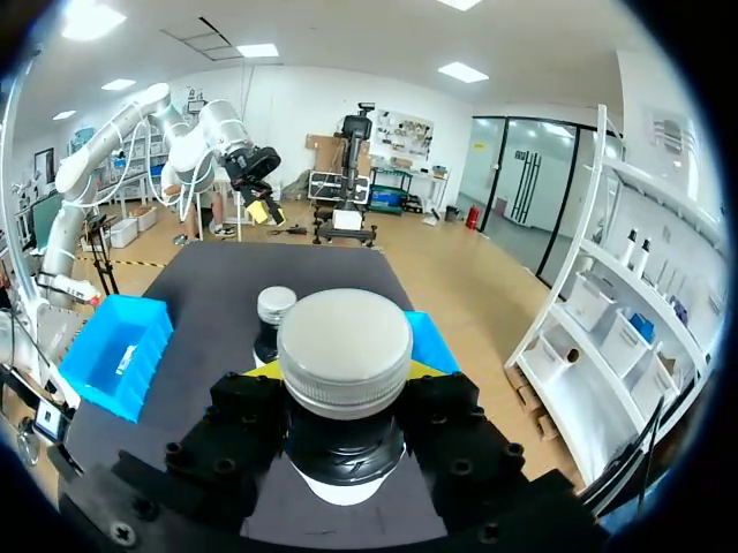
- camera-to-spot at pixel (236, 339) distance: 0.41 metres
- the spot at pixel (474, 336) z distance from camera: 1.69 metres
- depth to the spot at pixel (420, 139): 4.11 metres
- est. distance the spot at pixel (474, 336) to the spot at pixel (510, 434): 0.87 metres
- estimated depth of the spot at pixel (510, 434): 0.91 metres
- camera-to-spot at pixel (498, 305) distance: 2.08 metres
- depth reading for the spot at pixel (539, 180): 2.69 metres
